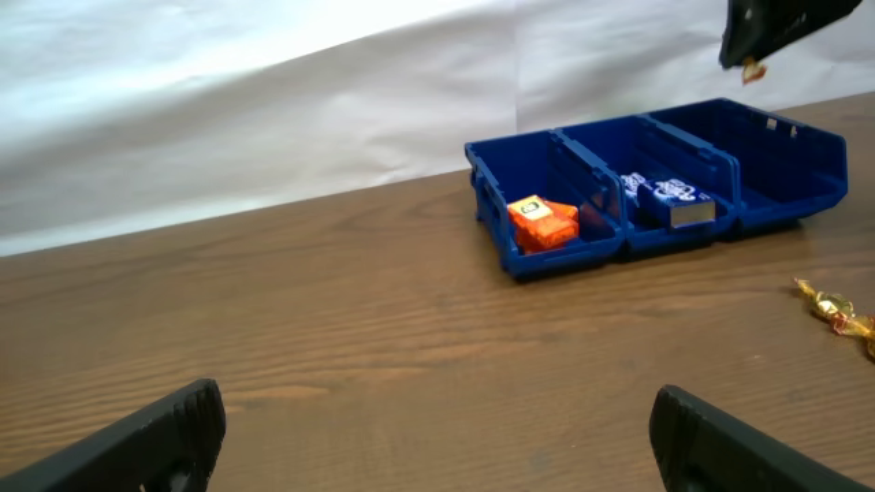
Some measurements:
- How much more forward travel do the fingers need to be level with the gold candy at x=830, y=306?
- For the fingertips to be even with the gold candy at x=830, y=306, the arm must advance 8 in.
- Give the horizontal offset in the image from the fingertips to the gold candy at x=830, y=306.
- Lining my fingers up with the gold candy at x=830, y=306 takes a sideways move of 11 in right.
